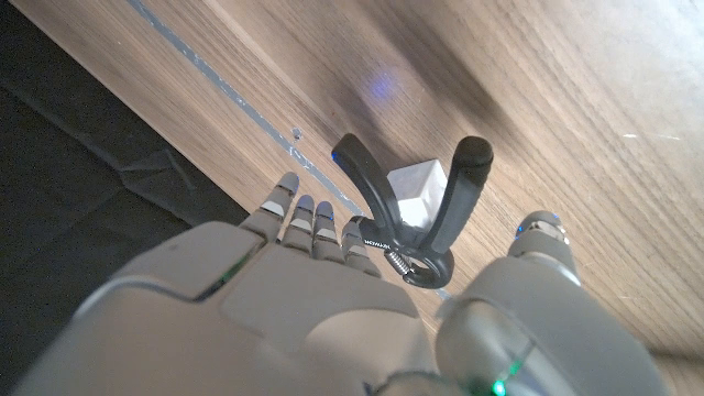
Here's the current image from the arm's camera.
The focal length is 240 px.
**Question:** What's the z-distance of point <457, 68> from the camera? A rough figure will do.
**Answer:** 165 millimetres

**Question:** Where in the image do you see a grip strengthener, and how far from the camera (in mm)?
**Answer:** <449, 209>, 145 millimetres

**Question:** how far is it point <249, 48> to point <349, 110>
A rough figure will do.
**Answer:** 114 millimetres

